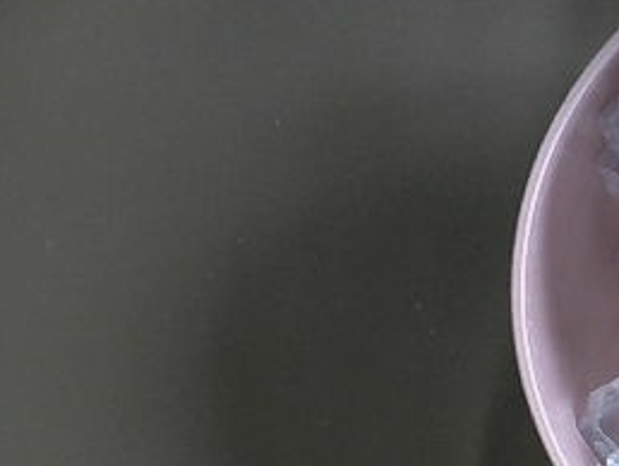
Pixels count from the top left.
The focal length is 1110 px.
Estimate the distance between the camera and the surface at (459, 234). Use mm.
389
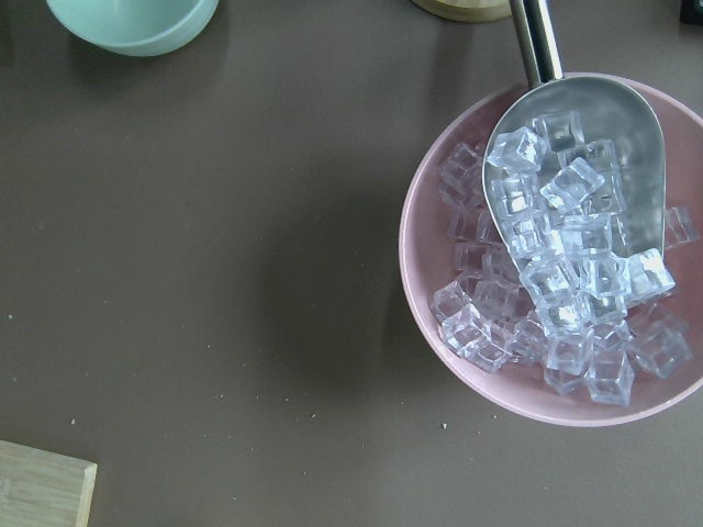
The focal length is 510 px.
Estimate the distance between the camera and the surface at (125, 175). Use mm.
410
